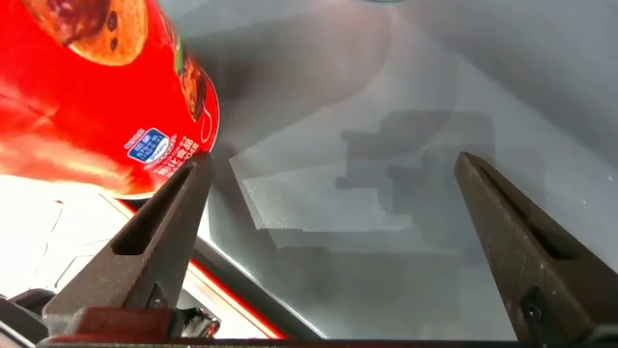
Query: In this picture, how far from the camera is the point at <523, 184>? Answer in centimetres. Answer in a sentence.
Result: I'd estimate 14.8 cm.
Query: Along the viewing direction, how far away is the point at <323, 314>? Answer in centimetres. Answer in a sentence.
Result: I'd say 13.3 cm.
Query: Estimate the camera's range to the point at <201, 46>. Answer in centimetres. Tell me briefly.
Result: 15.3 cm or so.
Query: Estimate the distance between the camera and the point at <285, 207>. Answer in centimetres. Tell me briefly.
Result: 14.0 cm, roughly.
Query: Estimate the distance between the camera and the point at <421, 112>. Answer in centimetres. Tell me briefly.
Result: Looks like 15.1 cm.
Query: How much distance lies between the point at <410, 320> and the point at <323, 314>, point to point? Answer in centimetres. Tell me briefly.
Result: Around 3.7 cm, point to point.
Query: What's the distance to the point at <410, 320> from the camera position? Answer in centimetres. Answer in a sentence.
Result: It's roughly 13.5 cm from the lens.
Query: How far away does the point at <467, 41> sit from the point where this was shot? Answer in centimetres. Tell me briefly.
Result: Close to 15.9 cm.
